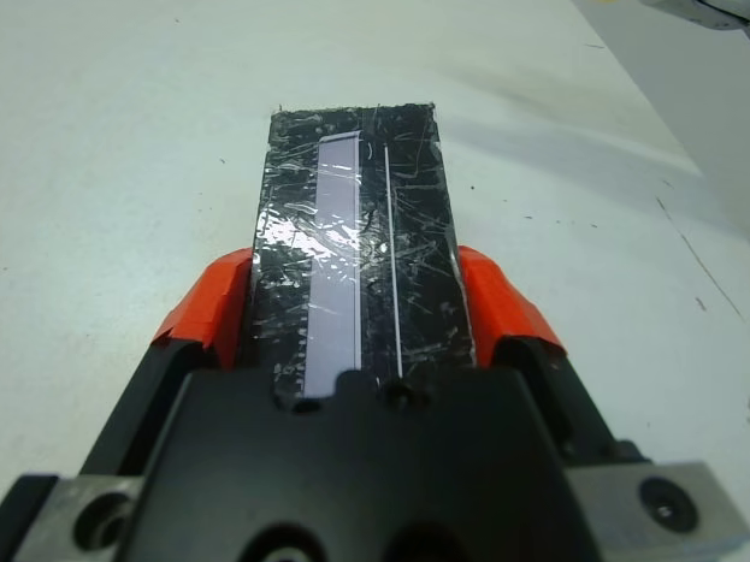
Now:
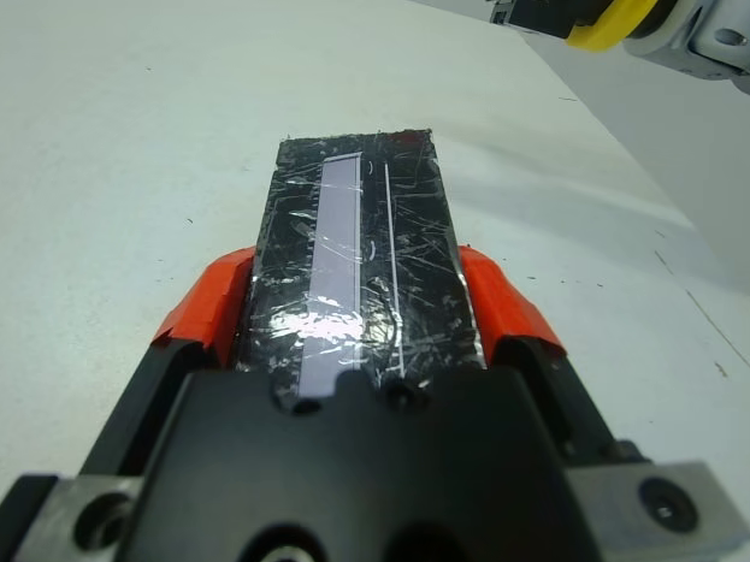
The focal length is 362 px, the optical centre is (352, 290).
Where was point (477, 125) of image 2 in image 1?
[492, 71]
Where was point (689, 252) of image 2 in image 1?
[693, 199]
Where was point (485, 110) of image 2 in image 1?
[502, 55]
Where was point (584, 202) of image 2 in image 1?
[592, 149]
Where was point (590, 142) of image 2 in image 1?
[609, 90]
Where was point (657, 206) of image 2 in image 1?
[669, 154]
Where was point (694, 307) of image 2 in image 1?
[687, 249]
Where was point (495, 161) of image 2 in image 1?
[506, 107]
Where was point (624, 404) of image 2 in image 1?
[598, 327]
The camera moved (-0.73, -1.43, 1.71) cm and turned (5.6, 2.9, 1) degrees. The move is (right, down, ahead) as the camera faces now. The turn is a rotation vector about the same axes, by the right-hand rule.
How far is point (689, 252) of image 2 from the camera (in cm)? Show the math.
In image 1: (693, 199)
Lens distortion: small
With the camera's turn undone = (693, 199) rotated by (-5.6, -2.9, -1) degrees = (653, 234)
Shift in x = 653 − 689 = -36 px
Pixels from centre = 653 − 352 = 301 px
Depth = (focal length × move right − pixels from centre × move ahead) ÷ shift = (362 × (-0.73) − 301 × 1.71) ÷ (-36) = (-264.26 − 514.71) ÷ (-36) = -778.97 ÷ (-36) = 21.6 cm
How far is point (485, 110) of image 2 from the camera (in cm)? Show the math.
In image 1: (502, 55)
Lens distortion: small
With the camera's turn undone = (502, 55) rotated by (-5.6, -2.9, -1) degrees = (470, 104)
Shift in x = 470 − 485 = -15 px
Pixels from centre = 470 − 352 = 118 px
Depth = (focal length × move right − pixels from centre × move ahead) ÷ shift = (362 × (-0.73) − 118 × 1.71) ÷ (-15) = (-264.26 − 201.78) ÷ (-15) = -466.04 ÷ (-15) = 31.1 cm
